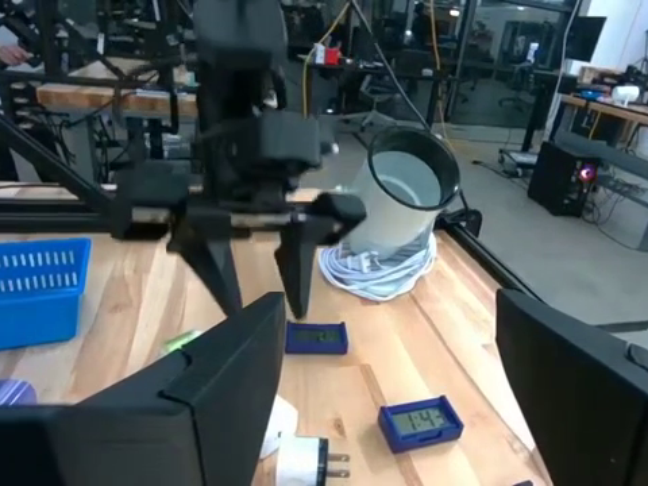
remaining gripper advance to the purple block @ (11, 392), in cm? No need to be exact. 16 cm or so.
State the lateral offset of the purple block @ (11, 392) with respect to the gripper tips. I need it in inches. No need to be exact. For the purple block @ (11, 392): 10 in left.
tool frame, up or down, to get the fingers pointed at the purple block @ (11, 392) You'd move down.
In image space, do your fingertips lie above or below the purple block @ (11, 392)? In the image, the fingertips are above the purple block @ (11, 392).
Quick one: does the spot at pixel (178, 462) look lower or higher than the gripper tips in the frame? The spot at pixel (178, 462) is lower in the frame.
